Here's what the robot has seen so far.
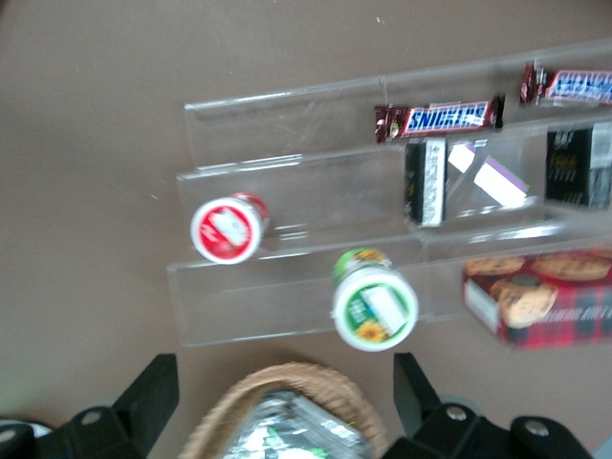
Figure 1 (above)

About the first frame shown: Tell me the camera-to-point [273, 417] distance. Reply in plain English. The depth is 43.5 centimetres.
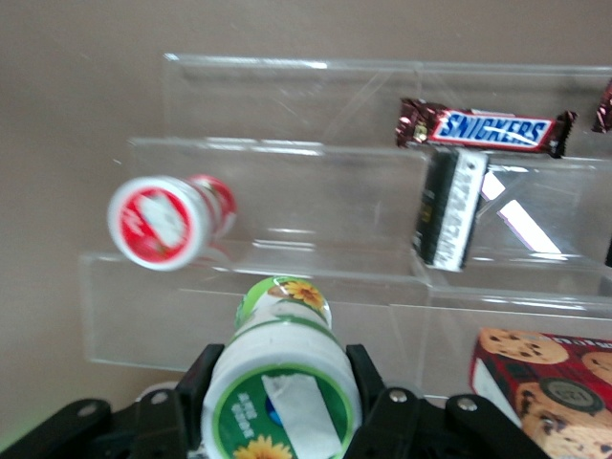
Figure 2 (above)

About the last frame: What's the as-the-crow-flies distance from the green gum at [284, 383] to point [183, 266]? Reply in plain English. Around 12.7 centimetres.
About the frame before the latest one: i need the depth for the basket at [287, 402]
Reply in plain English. About 43.8 centimetres.
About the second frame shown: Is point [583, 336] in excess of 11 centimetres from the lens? yes
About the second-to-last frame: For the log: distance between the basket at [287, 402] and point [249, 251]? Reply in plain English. Around 23.1 centimetres, point to point.
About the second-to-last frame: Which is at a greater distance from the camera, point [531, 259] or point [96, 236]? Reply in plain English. Point [96, 236] is more distant.
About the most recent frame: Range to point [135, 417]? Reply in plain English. It's about 9.7 centimetres away.
